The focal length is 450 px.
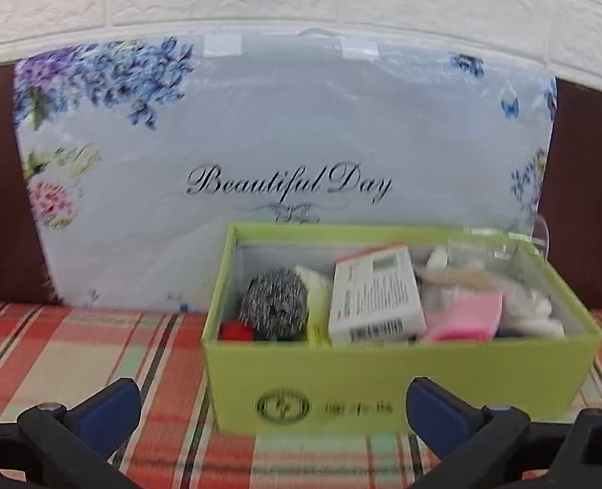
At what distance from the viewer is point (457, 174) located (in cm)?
37.6

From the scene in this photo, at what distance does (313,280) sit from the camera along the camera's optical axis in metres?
0.372

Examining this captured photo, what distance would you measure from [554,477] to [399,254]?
32.2cm

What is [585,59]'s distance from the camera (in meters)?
0.350

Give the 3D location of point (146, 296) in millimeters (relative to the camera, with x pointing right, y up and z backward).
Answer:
(-153, -50, -423)

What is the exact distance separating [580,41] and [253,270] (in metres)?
0.395

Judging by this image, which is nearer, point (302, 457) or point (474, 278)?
point (302, 457)

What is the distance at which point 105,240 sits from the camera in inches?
15.33

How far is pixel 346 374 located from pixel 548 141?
289 mm

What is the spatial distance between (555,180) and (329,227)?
9.03 inches

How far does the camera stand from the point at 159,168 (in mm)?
361

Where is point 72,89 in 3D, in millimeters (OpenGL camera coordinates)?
(-190, 135, -326)

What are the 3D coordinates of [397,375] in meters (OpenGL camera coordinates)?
(0.060, -0.081, -0.265)

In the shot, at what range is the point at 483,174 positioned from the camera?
376 mm

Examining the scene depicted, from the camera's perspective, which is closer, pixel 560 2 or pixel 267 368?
pixel 267 368

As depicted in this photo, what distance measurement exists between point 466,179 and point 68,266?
1.266 feet

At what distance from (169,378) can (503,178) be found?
34.0 cm

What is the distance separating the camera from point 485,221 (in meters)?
0.397

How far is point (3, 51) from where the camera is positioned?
323mm

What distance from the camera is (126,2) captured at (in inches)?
12.56

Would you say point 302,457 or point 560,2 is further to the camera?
point 560,2
